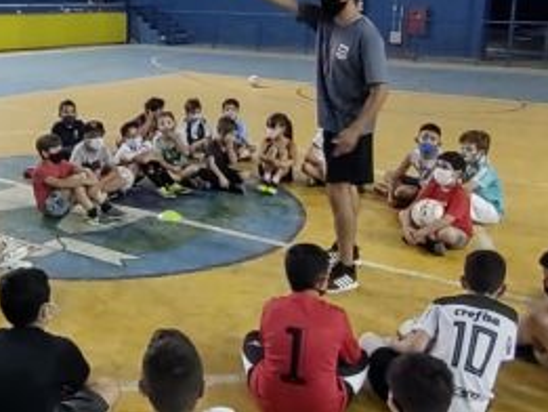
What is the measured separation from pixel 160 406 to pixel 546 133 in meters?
11.2

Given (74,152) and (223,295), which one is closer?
(223,295)

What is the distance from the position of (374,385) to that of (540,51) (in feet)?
85.1

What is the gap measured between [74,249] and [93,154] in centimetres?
162

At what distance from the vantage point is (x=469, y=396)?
13.0ft

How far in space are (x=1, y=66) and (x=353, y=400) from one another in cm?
1716

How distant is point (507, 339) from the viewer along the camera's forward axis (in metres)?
4.02

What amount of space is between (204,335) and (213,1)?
2546 centimetres

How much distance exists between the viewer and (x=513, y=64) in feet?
79.2

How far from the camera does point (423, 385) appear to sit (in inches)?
110

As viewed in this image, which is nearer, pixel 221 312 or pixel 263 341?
pixel 263 341

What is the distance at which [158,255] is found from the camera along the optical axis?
6.28 m

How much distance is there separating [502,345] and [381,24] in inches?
909

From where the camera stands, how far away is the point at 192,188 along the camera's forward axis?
8.39 m

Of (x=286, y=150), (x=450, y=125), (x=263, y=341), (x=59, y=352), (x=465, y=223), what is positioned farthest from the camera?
(x=450, y=125)

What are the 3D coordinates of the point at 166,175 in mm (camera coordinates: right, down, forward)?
(-1102, -310, 8246)

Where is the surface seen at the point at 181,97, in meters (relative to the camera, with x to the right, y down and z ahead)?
(-1.76, -2.04, 15.27)

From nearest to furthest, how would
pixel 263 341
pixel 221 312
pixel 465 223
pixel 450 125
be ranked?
pixel 263 341, pixel 221 312, pixel 465 223, pixel 450 125

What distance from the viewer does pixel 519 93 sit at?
1776 cm

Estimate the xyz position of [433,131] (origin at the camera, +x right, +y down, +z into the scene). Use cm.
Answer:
(150, -73, 820)

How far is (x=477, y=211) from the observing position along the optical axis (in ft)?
25.0

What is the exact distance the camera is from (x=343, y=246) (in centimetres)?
595

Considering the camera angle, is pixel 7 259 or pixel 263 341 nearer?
pixel 263 341
